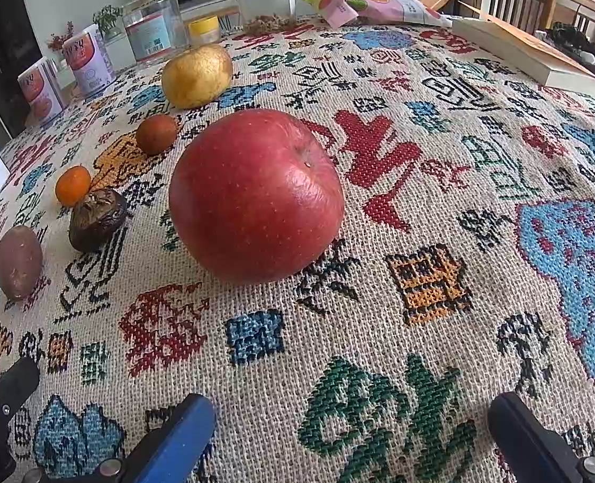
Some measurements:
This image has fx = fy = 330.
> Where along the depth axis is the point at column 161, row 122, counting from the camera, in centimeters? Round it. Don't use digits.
twenty-two centimetres
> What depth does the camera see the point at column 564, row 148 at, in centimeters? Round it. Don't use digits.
eighteen centimetres
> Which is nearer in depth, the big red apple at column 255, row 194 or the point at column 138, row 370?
the big red apple at column 255, row 194
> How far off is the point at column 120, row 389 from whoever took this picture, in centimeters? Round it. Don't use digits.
twelve centimetres
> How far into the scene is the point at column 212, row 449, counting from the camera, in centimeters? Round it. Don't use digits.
ten centimetres
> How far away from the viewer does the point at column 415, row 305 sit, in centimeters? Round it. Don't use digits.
twelve centimetres
